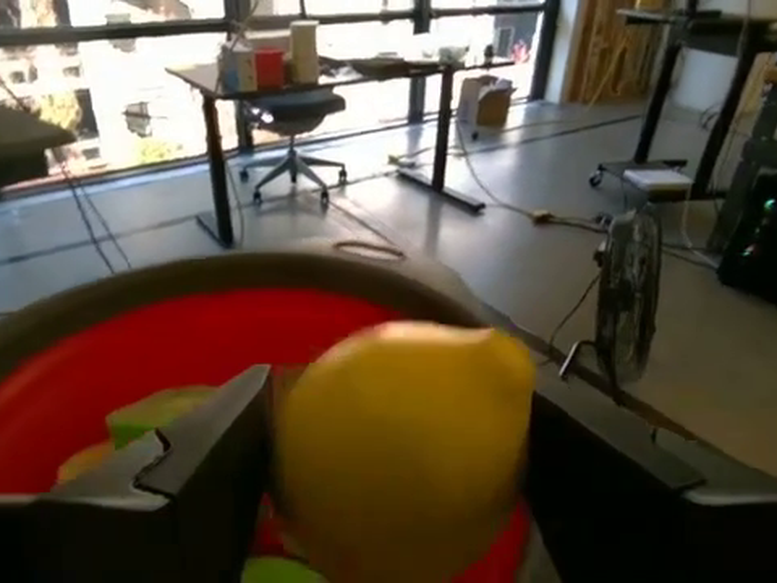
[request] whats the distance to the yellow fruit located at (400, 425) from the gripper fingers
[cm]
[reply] Roughly 3 centimetres
